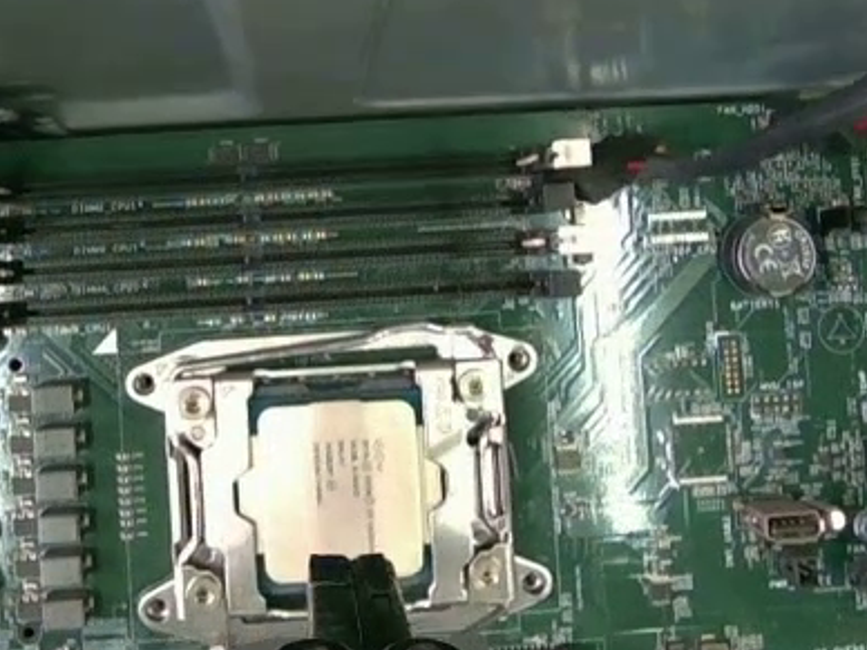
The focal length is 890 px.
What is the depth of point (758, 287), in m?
0.220
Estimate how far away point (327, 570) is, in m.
0.145
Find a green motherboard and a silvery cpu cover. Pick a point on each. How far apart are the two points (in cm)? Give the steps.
Green motherboard: at (675, 441), depth ≈ 22.3 cm
Silvery cpu cover: at (486, 465), depth ≈ 21.6 cm
Difference across the image ≈ 5.0 cm
Depth difference = 22.3 − 21.6 = 0.7 cm
Distance = √(difference across the image² + depth difference²) = √(5.0² + 0.7²) = 5.0 cm
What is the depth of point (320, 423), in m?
0.213
